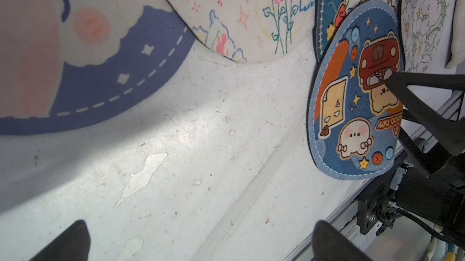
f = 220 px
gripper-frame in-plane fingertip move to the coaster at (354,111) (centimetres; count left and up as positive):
[-16, -3]
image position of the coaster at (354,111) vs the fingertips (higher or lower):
higher
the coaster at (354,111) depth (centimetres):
25
